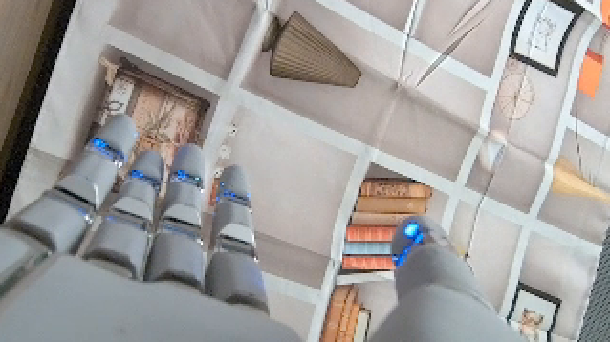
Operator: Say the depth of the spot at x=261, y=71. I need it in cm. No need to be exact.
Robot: 52 cm from the camera.
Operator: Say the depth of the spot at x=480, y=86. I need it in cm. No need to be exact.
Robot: 64 cm from the camera.
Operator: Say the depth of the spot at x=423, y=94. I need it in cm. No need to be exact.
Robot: 60 cm from the camera.
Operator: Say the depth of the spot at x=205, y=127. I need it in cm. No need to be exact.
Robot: 50 cm from the camera.
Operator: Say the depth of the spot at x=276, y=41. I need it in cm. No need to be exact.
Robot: 52 cm from the camera.
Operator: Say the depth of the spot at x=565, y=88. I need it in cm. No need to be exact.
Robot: 70 cm from the camera.
